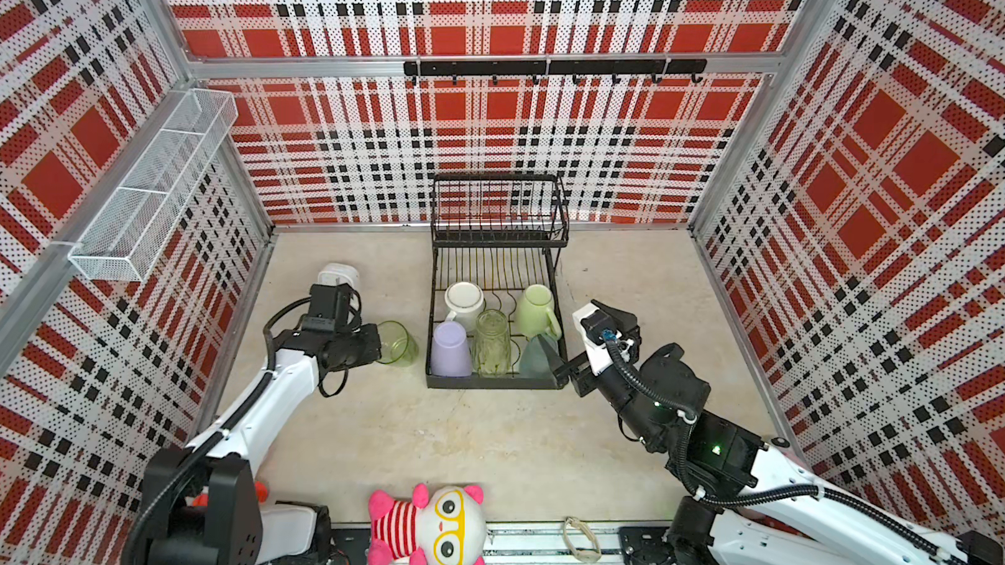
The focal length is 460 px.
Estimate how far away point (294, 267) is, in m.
1.158
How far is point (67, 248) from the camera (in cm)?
62.2
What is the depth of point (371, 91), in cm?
98.1
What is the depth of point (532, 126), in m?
1.060
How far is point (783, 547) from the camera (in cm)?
57.1
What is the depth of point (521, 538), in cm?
77.5
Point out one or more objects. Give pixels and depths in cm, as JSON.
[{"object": "beige rubber band ring", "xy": [587, 556], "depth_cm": 73.1}, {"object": "pink striped plush doll", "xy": [444, 529], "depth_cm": 70.2}]
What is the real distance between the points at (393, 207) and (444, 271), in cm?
27.9
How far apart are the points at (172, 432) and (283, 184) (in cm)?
61.8
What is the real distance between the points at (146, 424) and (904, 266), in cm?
126.7
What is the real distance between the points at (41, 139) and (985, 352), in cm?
127.4
